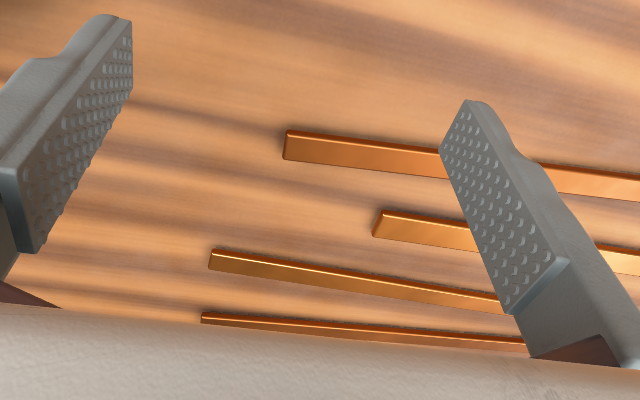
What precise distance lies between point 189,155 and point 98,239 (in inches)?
3.77

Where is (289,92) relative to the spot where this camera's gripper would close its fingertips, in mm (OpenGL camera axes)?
(-10, 20, -79)

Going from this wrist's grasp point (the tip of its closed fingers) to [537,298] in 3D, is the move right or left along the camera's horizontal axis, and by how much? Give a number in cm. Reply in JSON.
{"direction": "right", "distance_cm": 5.6}

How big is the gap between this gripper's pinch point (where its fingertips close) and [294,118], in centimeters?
9.0

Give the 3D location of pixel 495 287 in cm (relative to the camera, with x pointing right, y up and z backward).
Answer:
(4.5, -2.3, -11.3)

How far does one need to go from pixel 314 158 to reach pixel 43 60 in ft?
0.50

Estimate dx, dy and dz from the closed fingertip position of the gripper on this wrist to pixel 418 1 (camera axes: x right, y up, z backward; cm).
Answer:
(4.9, 5.4, -5.3)

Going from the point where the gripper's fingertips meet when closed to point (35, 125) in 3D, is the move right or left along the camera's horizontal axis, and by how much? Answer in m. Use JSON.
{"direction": "left", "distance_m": 0.048}

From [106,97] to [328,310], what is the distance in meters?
0.27

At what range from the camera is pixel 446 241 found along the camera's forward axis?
0.949 ft

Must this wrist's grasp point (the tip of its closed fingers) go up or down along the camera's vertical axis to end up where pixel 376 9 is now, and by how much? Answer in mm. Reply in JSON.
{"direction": "up", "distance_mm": 51}

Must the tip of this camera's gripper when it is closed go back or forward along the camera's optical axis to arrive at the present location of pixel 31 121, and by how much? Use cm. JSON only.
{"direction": "back", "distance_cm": 5.9}

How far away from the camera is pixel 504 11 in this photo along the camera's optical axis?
199 millimetres

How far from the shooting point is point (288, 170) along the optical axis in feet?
0.83

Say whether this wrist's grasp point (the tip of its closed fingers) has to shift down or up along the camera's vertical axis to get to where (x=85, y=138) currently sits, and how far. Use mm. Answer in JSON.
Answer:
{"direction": "down", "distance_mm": 20}

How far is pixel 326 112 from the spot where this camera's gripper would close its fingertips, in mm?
89

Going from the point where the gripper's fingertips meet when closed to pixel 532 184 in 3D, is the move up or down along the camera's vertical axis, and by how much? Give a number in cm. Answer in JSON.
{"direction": "down", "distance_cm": 3.1}

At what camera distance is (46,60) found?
0.10 m

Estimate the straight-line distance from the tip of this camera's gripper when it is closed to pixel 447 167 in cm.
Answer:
5.5

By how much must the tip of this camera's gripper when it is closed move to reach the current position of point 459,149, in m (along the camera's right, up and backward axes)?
(0.051, -0.018, -0.002)
